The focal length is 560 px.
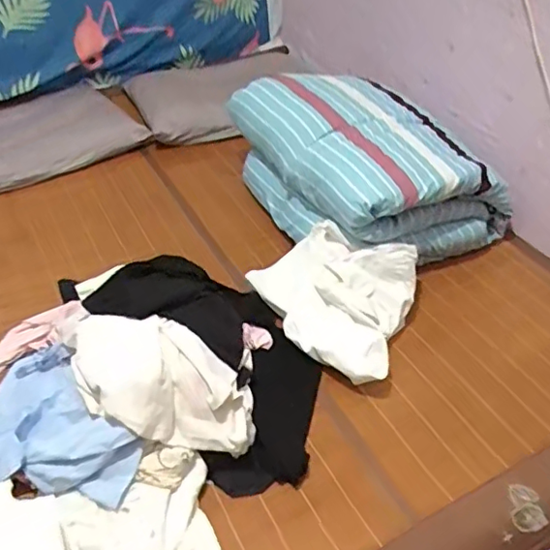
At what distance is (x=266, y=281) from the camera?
127.4cm

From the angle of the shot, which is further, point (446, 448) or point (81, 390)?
point (446, 448)

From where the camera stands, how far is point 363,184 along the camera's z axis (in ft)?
3.956

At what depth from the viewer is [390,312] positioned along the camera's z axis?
1.228 meters

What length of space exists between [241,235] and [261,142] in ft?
0.883

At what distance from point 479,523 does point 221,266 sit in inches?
37.25

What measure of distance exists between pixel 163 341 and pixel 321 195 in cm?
55.7

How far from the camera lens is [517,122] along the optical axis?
144.4 centimetres

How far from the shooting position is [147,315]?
40.19 inches

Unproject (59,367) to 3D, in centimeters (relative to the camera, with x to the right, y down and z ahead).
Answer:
(-41.0, 17.6, 106.5)

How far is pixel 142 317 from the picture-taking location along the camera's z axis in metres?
1.018

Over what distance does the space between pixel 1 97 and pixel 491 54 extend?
1.561m

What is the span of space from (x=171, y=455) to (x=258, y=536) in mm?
192

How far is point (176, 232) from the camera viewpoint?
1650 millimetres

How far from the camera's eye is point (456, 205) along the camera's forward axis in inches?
52.29

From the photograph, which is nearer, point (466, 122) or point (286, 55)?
point (466, 122)

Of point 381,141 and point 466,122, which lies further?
point 466,122

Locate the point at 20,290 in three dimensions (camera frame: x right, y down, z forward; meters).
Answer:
(-0.596, 0.035, 1.310)

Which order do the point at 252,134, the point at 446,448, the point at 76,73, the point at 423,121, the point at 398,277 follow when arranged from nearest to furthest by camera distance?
the point at 446,448, the point at 398,277, the point at 423,121, the point at 252,134, the point at 76,73

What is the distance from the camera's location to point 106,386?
904mm

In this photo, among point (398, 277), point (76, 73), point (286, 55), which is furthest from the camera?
point (286, 55)

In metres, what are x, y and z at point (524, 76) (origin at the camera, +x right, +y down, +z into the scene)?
(0.624, -0.498, 1.398)

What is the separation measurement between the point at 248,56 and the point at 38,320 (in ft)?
4.997
